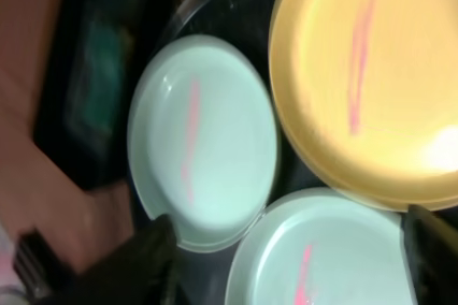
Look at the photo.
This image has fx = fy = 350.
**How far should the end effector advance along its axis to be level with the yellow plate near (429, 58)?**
About 13.5 centimeters

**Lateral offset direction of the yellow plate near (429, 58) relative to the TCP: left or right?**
Right

